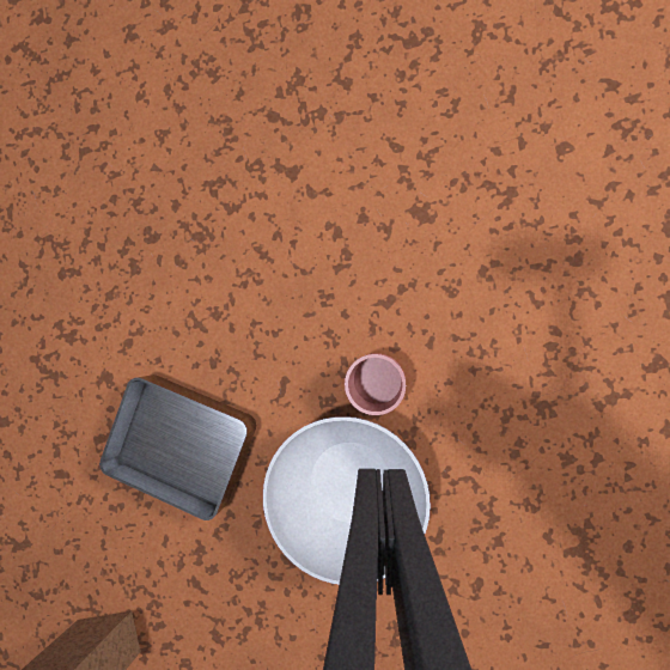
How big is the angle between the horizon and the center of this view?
~82 degrees
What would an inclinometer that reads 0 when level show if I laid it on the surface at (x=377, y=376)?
~0 degrees
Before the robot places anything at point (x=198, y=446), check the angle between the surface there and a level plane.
~0 degrees
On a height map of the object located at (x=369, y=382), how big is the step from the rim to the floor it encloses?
~3.3 centimetres
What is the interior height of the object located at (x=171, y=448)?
~2.3 centimetres
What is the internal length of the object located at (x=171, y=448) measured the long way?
~10.4 centimetres
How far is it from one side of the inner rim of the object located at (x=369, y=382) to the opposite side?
~4.0 centimetres
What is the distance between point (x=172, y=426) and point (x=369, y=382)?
~17.5 centimetres
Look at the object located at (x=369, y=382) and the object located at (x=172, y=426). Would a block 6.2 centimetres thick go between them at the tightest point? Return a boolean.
True
